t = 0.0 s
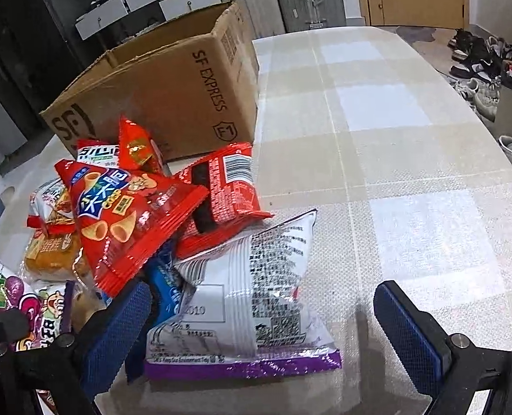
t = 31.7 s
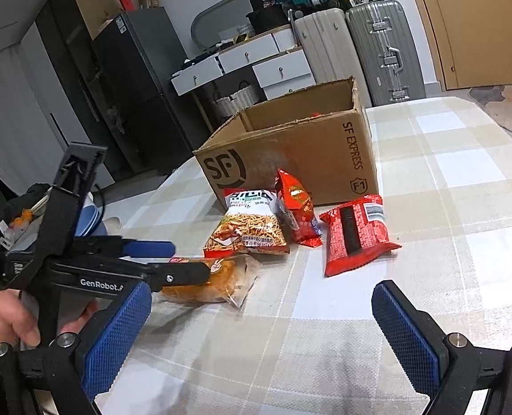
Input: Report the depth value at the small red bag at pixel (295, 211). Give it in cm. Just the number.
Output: 23
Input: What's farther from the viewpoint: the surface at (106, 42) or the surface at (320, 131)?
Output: surface at (106, 42)
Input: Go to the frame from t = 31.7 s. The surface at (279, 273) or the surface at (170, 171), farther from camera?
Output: surface at (170, 171)
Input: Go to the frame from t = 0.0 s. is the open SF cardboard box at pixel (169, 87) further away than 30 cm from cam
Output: no
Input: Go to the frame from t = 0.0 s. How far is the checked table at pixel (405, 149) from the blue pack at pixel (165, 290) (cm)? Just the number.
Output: 19
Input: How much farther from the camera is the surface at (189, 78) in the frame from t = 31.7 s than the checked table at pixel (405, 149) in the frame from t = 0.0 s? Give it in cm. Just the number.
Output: 155
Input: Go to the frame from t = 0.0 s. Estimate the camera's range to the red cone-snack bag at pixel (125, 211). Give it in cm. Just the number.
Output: 13
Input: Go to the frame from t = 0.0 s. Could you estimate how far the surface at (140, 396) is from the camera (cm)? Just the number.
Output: 12
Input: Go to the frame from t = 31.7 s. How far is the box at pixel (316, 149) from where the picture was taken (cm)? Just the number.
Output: 26
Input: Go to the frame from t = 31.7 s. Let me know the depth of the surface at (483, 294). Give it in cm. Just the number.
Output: 14
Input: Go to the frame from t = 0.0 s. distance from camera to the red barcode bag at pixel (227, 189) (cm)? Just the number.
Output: 17
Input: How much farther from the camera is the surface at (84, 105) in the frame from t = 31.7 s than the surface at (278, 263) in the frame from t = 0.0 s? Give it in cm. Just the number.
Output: 216
